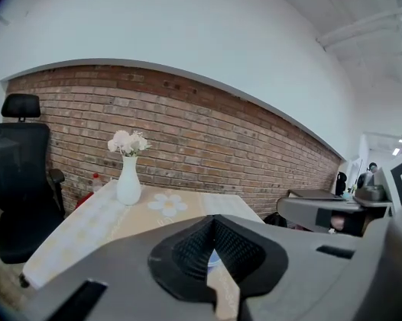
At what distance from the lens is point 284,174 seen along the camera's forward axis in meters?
1.043

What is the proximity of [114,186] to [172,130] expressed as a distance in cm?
47.9

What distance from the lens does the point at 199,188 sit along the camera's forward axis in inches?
34.44

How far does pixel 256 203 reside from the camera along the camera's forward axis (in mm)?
1042

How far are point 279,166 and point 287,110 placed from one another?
547mm

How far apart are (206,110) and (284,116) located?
2.139 feet

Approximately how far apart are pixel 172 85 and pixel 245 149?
0.706 meters

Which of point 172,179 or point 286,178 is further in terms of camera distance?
point 286,178

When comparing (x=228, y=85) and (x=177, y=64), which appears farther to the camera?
(x=228, y=85)

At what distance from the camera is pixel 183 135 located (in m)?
0.764

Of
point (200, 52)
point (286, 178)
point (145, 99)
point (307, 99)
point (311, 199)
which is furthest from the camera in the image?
point (286, 178)

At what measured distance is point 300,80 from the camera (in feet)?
2.239

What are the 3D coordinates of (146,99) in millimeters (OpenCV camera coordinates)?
(-358, -397, 664)

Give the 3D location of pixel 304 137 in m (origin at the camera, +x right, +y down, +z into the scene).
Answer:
(1.187, -0.264, 1.010)

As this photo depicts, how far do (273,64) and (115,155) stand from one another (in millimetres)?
1317

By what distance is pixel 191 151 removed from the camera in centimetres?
80.1

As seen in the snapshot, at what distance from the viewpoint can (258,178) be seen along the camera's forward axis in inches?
38.34

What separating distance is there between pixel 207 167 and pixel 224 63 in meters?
0.708

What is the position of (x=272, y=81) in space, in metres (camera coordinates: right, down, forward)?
(0.515, -0.578, 0.647)

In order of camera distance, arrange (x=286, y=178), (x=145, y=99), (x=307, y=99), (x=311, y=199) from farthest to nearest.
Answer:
(x=286, y=178) > (x=307, y=99) > (x=145, y=99) > (x=311, y=199)

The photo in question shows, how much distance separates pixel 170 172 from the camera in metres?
0.802

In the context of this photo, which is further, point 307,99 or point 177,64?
point 307,99

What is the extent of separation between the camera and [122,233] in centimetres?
29.1
